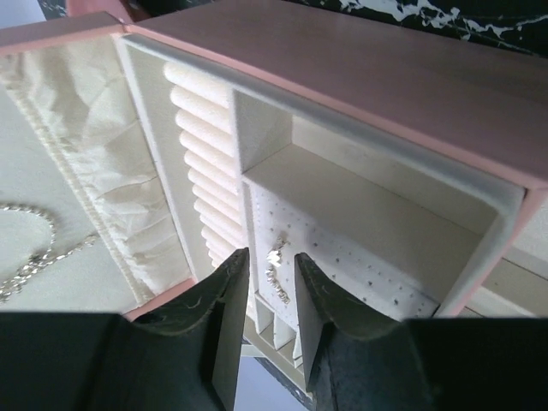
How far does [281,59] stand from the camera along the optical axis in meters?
0.117

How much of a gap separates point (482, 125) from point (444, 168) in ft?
0.065

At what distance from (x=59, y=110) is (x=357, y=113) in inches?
6.15

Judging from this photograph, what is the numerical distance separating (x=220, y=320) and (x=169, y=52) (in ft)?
0.362

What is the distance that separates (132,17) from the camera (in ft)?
0.826

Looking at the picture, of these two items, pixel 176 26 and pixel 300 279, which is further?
pixel 176 26

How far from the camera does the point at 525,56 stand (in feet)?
0.394

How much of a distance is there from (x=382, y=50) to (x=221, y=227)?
0.489ft

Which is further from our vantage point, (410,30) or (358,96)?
(410,30)

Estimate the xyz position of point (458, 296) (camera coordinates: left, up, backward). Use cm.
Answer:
(-5.6, -2.7, -10.1)

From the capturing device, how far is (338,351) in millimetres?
51

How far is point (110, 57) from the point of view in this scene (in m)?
0.171

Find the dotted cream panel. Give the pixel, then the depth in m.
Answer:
(360, 248), 0.126 m

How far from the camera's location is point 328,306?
78mm

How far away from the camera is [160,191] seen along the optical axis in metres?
0.237

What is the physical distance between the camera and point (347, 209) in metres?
0.139

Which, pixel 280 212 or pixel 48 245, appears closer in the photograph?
pixel 280 212

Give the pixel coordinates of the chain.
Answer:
[35,266]

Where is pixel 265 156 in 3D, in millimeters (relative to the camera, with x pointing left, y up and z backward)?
(5, 25, -162)
